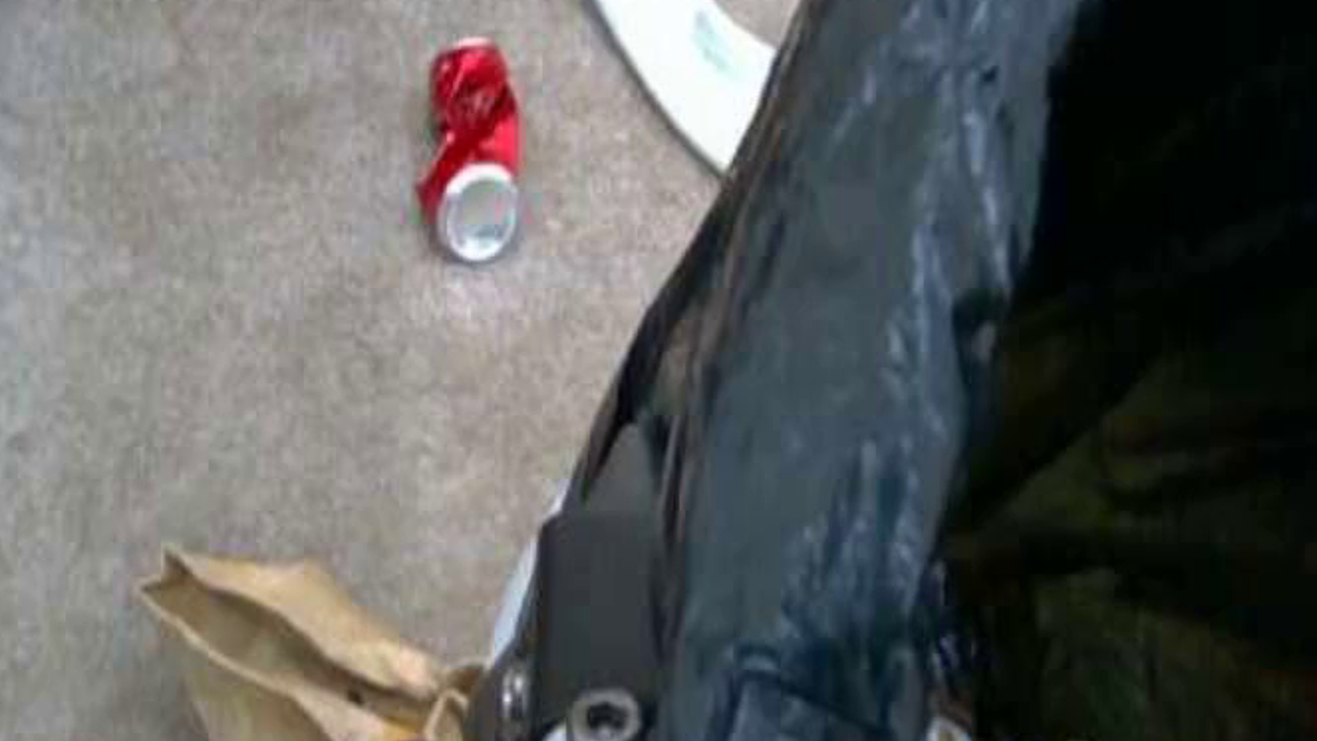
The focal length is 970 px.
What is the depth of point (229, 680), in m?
0.454
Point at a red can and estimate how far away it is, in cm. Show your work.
Position in the image: (469, 146)
Endpoints: (435, 150), (520, 153)
Apparent size = √((520 − 435)² + (153 − 150)²) = 85 px
Real size ≈ 5.5 cm
Distance from the camera = focal length × real size / apparent size = 970 × 5.5 / 85 = 62.8 cm
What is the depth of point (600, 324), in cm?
62.0
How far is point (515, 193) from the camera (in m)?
0.605
